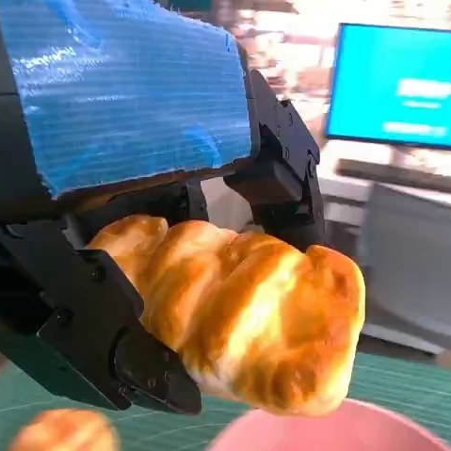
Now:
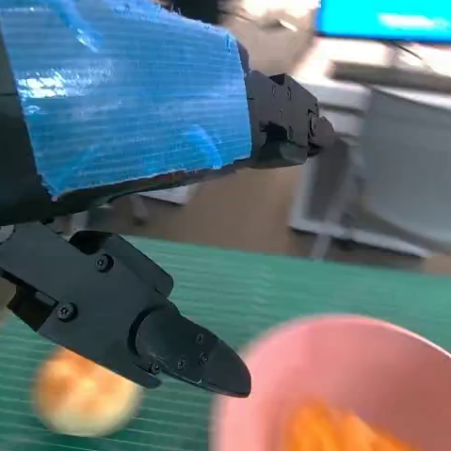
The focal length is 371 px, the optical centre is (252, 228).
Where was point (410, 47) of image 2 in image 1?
[413, 150]
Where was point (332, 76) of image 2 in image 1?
[340, 173]
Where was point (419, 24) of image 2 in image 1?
[421, 130]
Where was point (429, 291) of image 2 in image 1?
[430, 383]
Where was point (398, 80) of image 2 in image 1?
[402, 179]
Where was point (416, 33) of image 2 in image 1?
[419, 137]
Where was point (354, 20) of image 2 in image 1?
[359, 124]
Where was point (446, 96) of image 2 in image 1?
[448, 194]
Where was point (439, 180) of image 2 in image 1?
[444, 273]
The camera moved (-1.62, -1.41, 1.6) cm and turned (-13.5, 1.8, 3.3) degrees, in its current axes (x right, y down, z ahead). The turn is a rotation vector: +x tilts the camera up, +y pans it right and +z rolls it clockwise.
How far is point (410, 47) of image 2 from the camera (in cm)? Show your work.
Match in image 1: (413, 150)
Lens distortion: small
With the camera's turn undone = (413, 150) rotated by (13.5, -1.8, -3.3) degrees = (405, 44)
Disparity in x = 405 - 410 = -5 px, too small to triangulate
Depth by eye: about 125.4 cm
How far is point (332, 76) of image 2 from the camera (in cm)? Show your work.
Match in image 1: (340, 173)
Lens distortion: small
With the camera's turn undone = (340, 173) rotated by (13.5, -1.8, -3.3) degrees = (327, 74)
Disparity in x = 327 - 332 = -5 px, too small to triangulate
Depth by eye: about 113.3 cm
